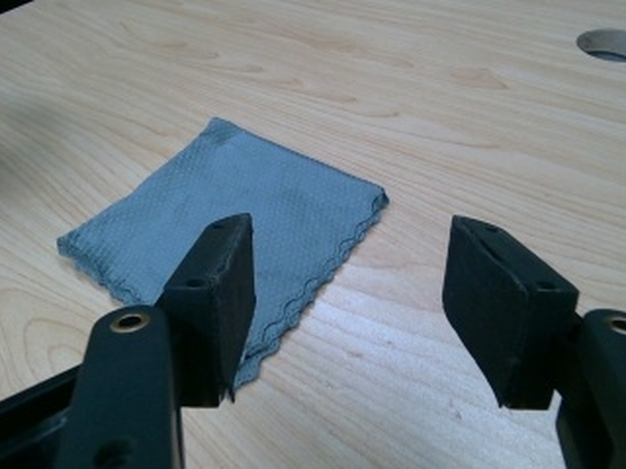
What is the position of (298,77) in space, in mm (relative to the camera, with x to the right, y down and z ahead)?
(-11, -116, 312)

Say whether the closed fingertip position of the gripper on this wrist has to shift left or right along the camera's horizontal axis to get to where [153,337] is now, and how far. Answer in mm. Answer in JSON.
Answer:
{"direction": "left", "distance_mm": 35}

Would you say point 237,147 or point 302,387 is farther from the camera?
point 237,147

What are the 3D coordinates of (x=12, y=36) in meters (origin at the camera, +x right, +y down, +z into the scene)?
(-0.292, -0.193, 0.412)

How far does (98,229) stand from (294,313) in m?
0.12

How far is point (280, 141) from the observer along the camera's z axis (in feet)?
0.87

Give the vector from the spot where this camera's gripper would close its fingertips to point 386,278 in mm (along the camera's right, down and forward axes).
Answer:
(24, 11, 79)

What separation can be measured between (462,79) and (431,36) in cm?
6.6

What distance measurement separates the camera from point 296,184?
0.23 metres

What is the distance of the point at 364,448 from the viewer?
147 millimetres

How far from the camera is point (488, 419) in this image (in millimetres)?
149

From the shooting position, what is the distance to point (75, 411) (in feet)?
0.17

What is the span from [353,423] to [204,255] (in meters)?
0.10

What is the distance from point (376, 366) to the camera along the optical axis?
0.544 ft

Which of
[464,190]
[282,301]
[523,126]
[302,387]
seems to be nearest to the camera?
[302,387]

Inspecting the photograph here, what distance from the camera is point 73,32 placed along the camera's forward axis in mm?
404

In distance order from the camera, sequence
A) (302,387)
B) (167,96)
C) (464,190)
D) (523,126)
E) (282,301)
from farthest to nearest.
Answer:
(167,96) → (523,126) → (464,190) → (282,301) → (302,387)

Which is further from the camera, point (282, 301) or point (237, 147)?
point (237, 147)

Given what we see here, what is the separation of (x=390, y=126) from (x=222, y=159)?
0.10 metres

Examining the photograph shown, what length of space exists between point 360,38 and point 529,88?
0.452 ft

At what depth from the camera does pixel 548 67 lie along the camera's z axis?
288 mm

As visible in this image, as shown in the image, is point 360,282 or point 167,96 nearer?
point 360,282

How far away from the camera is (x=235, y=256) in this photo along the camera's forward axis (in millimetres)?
84

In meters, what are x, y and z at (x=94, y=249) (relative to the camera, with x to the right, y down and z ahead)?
(-0.109, 0.007, 0.211)

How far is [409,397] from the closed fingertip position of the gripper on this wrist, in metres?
0.07

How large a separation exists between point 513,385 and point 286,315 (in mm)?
118

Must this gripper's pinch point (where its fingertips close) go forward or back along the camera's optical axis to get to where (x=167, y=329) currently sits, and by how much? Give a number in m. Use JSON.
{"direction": "back", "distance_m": 0.043}
